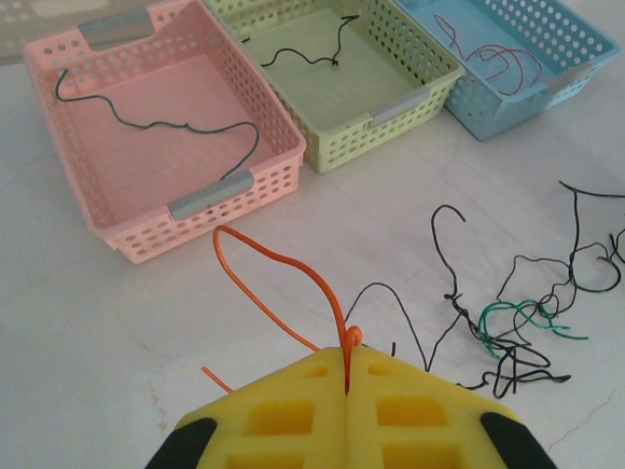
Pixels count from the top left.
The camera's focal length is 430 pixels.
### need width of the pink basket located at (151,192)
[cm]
21.3 centimeters

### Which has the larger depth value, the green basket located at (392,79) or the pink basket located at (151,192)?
the green basket

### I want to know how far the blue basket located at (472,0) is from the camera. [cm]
68.8 centimeters

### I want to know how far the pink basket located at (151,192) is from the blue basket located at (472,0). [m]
0.578 meters

